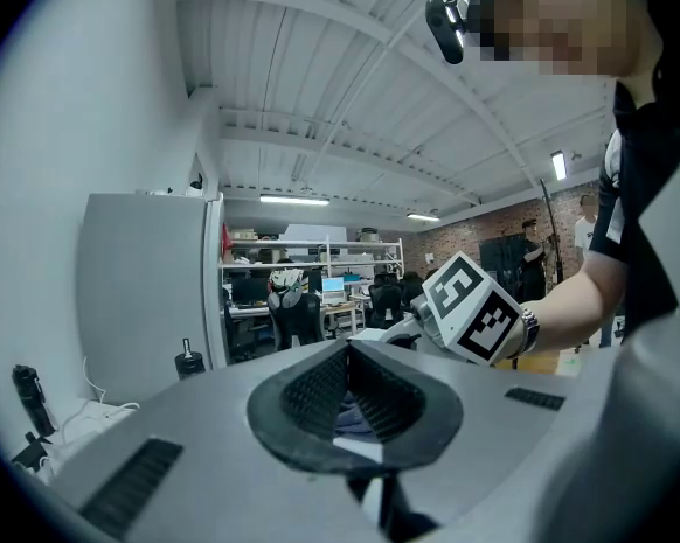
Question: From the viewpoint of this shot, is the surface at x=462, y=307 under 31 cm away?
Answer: Yes.

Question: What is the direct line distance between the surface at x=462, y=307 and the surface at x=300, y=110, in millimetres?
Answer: Approx. 2229 mm.

